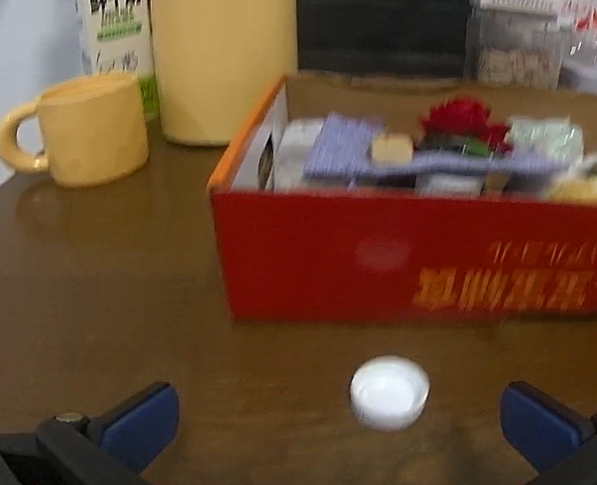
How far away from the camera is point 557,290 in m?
0.212

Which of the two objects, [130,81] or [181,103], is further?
[181,103]

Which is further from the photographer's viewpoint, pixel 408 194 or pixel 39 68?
pixel 39 68

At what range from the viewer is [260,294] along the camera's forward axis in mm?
229

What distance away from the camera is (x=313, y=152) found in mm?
281

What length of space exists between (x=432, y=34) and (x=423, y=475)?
19.33 inches

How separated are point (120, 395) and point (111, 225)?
0.162 metres

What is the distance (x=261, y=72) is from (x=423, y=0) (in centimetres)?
21.7

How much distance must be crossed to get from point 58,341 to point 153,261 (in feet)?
0.260

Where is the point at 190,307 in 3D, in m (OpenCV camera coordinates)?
(-0.056, 0.033, 0.253)

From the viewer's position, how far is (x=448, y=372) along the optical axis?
8.06 inches

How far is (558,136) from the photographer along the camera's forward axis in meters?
0.315

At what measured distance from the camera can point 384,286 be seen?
0.219 metres

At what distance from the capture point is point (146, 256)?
0.980ft

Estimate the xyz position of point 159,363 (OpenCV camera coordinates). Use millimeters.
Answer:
(-63, 54, 219)

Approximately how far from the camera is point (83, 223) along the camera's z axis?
0.342 m

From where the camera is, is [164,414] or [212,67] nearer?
[164,414]

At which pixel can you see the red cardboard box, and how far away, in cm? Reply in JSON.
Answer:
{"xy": [506, 253], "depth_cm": 20.3}
